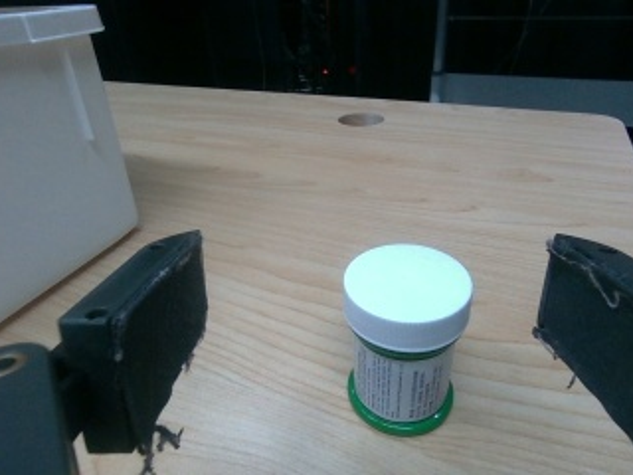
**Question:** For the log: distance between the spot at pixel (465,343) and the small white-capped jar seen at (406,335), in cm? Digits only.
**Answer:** 7.4

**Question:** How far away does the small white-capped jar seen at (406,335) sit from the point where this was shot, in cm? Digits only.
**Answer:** 12.2

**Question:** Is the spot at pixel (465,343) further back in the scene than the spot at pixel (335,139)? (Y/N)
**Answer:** N

